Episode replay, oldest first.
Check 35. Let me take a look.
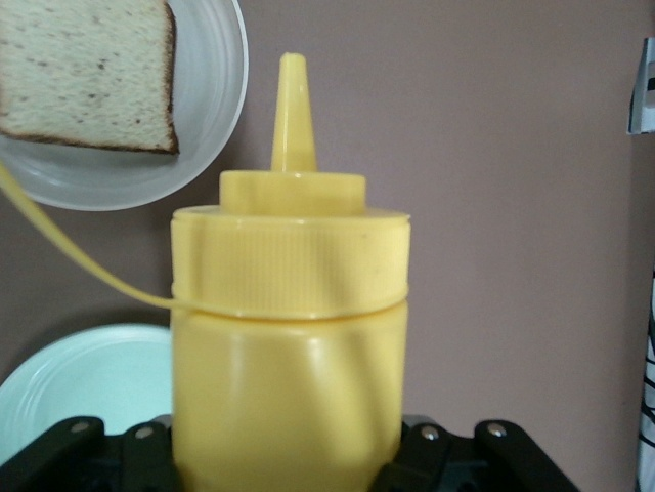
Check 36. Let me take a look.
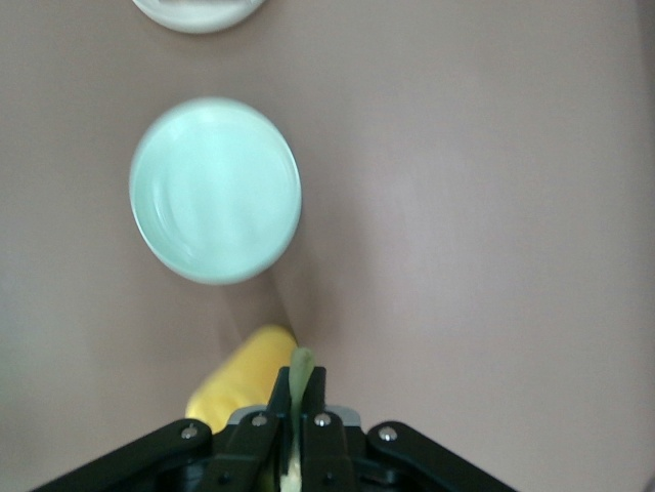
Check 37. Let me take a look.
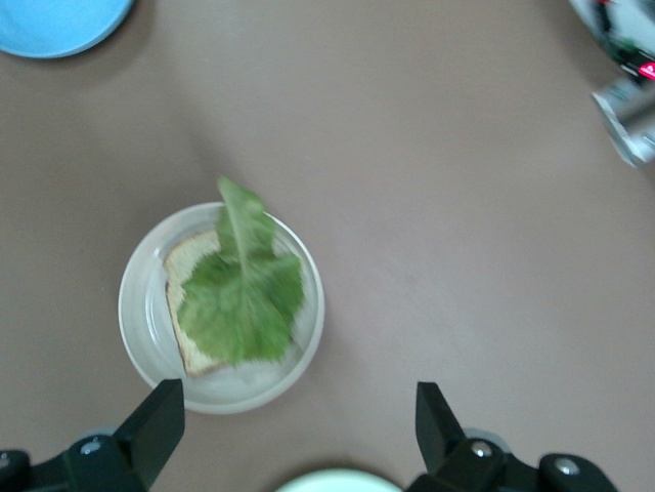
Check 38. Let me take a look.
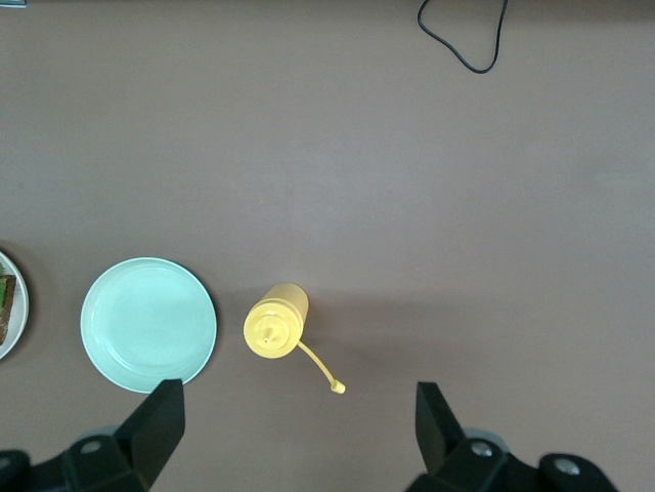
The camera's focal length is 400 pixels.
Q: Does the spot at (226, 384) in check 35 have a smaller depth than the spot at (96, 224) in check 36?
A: yes
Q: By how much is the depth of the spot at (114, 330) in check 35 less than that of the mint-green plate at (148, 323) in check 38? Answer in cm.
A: 31 cm
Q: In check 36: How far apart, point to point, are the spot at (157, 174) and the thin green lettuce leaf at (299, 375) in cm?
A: 39 cm
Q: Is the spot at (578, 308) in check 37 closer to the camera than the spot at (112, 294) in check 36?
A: yes
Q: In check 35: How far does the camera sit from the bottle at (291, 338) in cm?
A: 8 cm
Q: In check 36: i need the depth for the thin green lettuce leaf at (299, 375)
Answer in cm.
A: 14 cm
